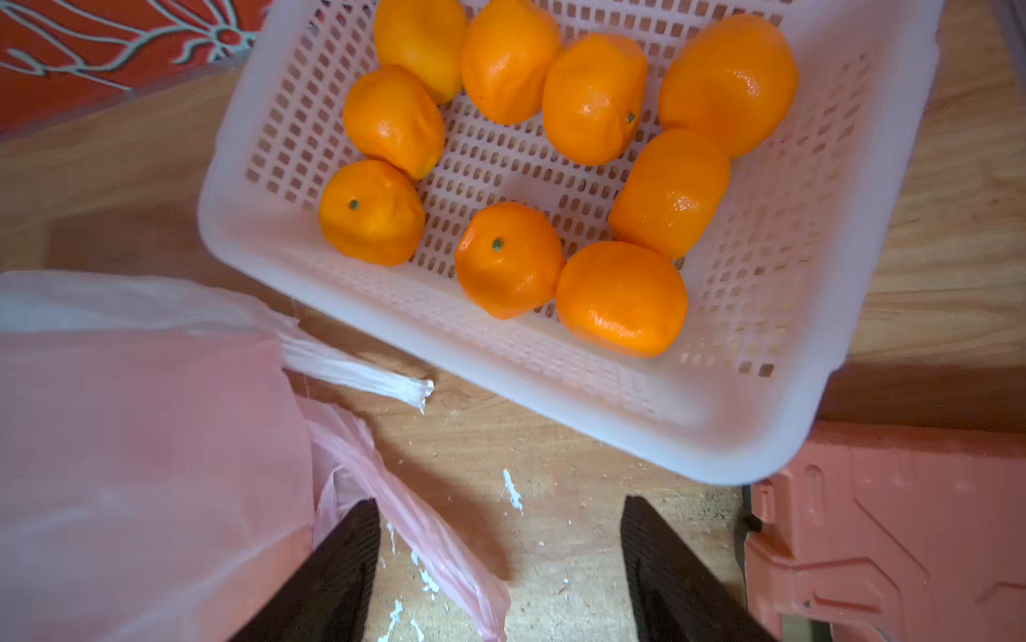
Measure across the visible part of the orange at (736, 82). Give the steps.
Real span ≈ 6.9 cm
Edges: (677, 57), (789, 106)
Span in the image = √((789 - 677)² + (106 - 57)²) = 122 px
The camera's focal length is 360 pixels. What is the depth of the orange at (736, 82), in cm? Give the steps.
Distance = focal length · real span / span in the image = 360 · 6.9 / 122 = 20.4 cm
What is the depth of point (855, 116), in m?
0.163
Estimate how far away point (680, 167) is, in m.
0.206
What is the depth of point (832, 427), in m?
0.201
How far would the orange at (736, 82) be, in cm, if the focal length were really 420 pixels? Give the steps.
Distance = focal length · real span / span in the image = 420 · 6.9 / 122 = 23.8 cm
